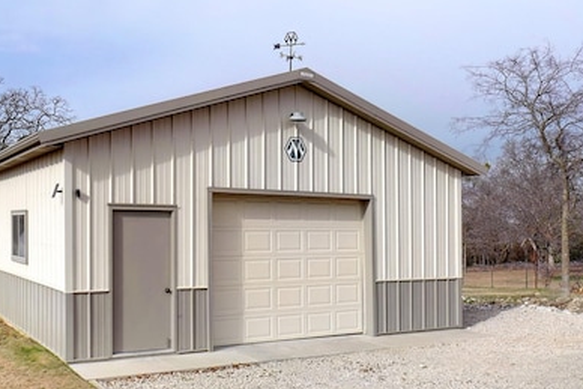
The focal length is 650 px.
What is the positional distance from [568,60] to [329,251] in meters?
13.1

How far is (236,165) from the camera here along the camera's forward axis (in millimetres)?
9147

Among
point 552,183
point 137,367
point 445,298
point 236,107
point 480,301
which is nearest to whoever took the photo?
point 137,367

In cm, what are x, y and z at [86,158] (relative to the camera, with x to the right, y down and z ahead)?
(-256, -45, 797)

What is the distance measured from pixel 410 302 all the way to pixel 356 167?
8.02 ft

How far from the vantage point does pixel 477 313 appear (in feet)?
44.5

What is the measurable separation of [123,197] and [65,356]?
2111 millimetres

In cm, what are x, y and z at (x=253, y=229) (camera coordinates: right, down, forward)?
(-57, 51, 948)

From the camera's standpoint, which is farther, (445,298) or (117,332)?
(445,298)

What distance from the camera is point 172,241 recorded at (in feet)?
27.9

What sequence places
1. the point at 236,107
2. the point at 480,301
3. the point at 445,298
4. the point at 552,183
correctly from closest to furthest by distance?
the point at 236,107 < the point at 445,298 < the point at 480,301 < the point at 552,183

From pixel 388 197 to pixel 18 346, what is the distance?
607 centimetres

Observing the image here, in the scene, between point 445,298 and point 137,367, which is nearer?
point 137,367

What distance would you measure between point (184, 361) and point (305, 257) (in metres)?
2.70

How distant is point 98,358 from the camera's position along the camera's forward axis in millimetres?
7983

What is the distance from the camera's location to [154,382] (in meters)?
7.19

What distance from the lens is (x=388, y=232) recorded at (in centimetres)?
1053

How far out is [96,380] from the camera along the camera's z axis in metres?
7.13

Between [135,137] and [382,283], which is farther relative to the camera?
[382,283]

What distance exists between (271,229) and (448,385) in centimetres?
356

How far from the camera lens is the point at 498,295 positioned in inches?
729

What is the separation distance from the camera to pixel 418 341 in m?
9.99

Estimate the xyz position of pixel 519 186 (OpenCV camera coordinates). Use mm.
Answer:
(8238, -262, 23991)
